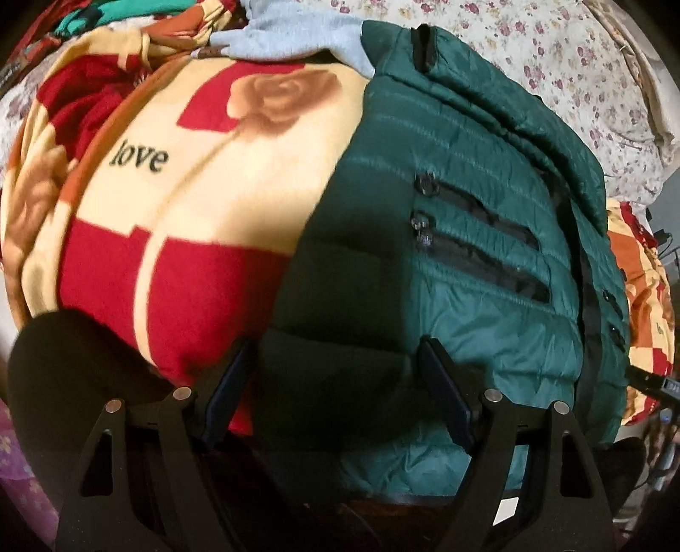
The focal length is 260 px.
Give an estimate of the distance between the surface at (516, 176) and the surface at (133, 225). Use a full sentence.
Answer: The estimated distance from the surface at (133, 225) to the surface at (516, 176) is 290 mm.
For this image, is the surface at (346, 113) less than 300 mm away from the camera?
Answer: yes
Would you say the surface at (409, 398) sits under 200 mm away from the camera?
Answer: yes
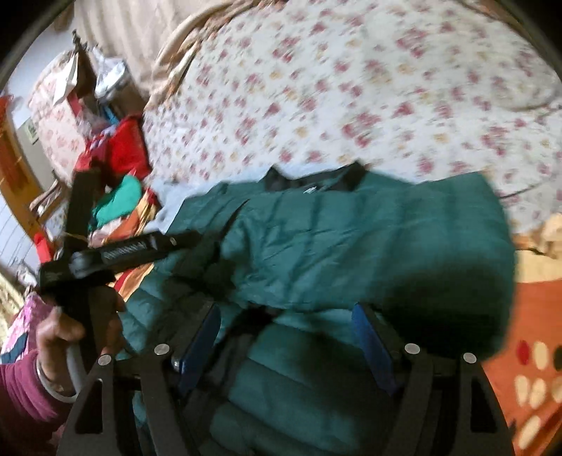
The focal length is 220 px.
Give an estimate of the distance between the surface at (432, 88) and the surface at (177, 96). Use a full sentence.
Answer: The estimated distance from the surface at (177, 96) to the surface at (432, 88) is 658 mm.
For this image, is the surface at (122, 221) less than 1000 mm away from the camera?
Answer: yes
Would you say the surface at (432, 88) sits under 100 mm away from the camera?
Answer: no
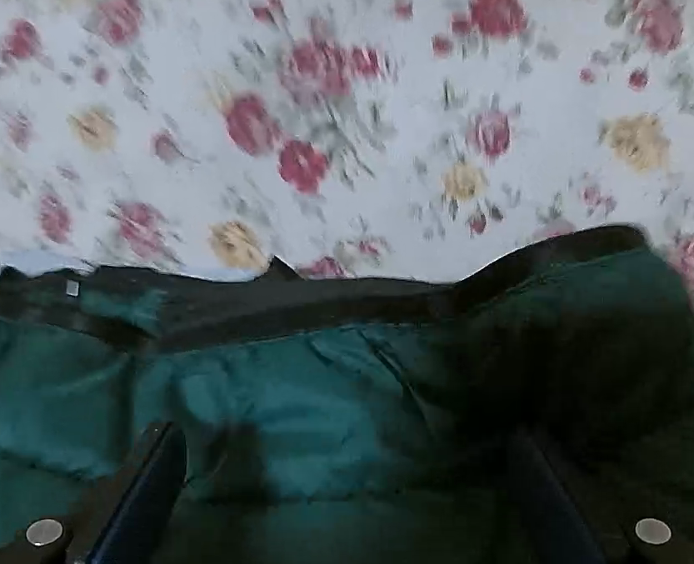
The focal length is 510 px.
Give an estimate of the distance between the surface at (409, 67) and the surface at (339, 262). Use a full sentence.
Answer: The estimated distance from the surface at (339, 262) to the surface at (409, 67) is 92 mm.
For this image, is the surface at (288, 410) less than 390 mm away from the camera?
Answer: yes
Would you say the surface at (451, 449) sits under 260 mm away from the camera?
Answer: yes
